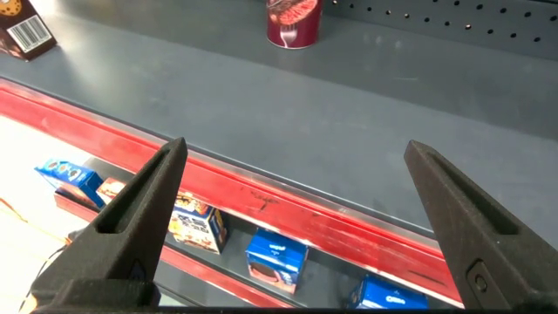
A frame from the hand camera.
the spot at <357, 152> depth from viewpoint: 266 mm
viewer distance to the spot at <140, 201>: 88 mm
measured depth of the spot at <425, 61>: 358 mm
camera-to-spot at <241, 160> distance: 257 mm
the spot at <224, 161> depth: 255 mm
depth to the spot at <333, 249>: 235 mm
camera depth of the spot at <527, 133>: 286 mm
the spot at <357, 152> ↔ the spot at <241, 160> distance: 106 mm
